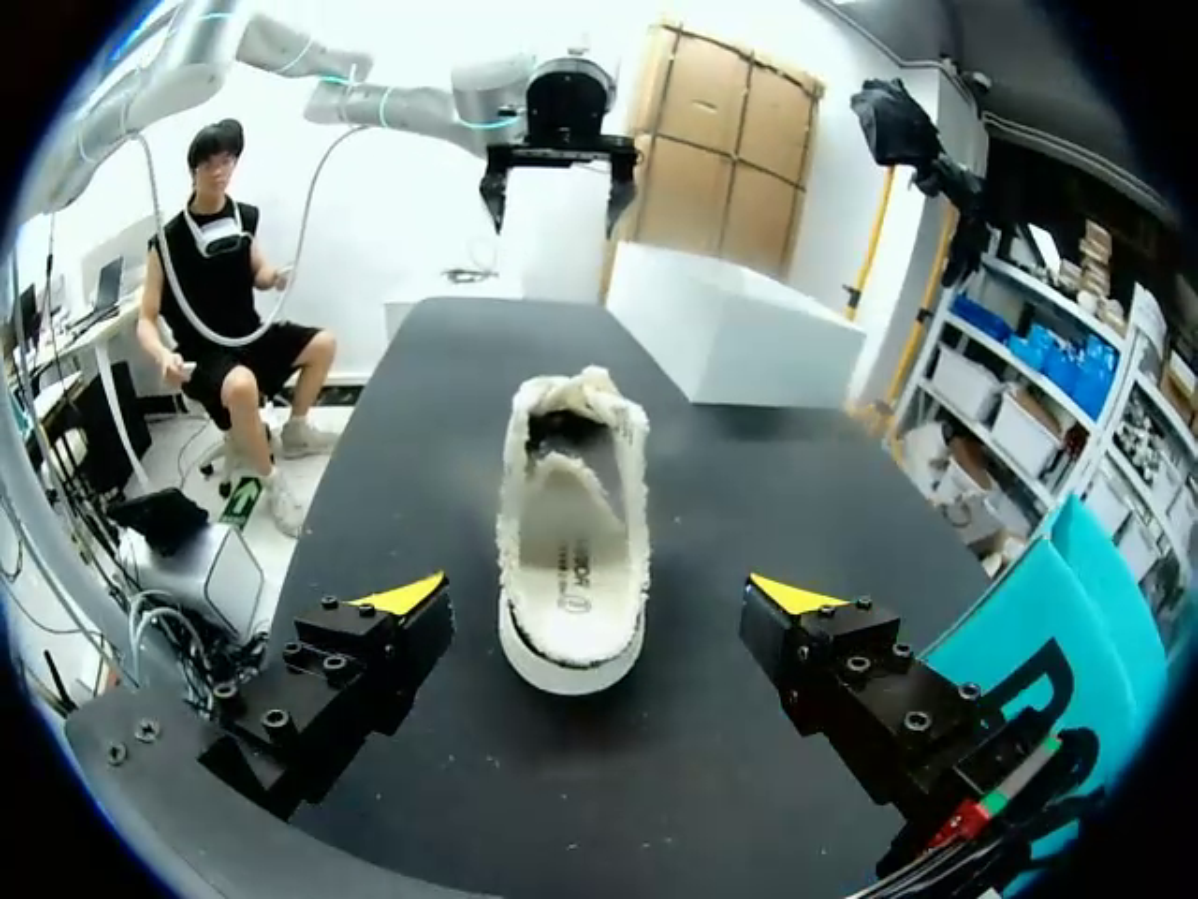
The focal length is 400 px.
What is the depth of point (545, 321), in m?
0.629
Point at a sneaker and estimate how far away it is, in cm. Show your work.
Position in the image: (571, 532)
Opposite edges: (496, 532), (646, 530)
Size in pixels = √((646 - 496)² + (532 - 530)²) = 150 px
Real size ≈ 8.0 cm
Depth = focal length · real size / size in pixels = 400 · 8.0 / 150 = 21.3 cm
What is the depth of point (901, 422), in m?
1.918
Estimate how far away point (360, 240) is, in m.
1.199
